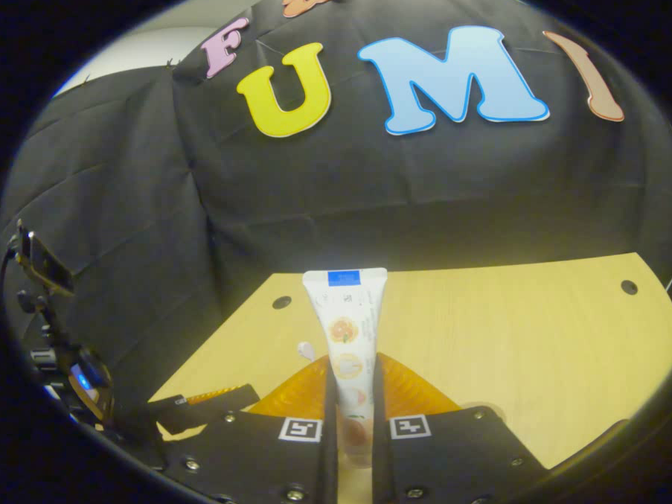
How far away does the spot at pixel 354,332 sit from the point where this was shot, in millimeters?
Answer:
111
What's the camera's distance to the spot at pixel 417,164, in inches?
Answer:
18.7
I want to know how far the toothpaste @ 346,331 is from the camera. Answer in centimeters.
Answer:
11.2
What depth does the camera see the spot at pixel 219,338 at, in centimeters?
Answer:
50.1
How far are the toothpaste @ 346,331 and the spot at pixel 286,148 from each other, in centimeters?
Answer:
63.8
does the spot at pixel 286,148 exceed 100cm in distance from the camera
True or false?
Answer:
false
